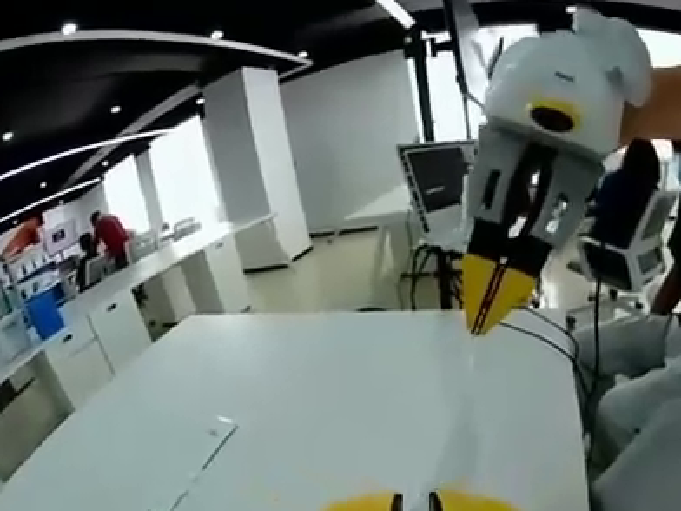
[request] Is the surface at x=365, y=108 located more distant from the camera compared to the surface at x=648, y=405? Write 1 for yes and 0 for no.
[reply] 1
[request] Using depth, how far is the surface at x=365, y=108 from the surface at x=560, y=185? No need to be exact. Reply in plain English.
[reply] Best guess: 4.8 meters.
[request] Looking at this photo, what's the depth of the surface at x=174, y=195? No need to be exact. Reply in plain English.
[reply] About 5.4 meters from the camera.
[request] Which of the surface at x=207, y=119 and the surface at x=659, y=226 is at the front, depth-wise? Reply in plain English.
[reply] The surface at x=659, y=226 is closest.
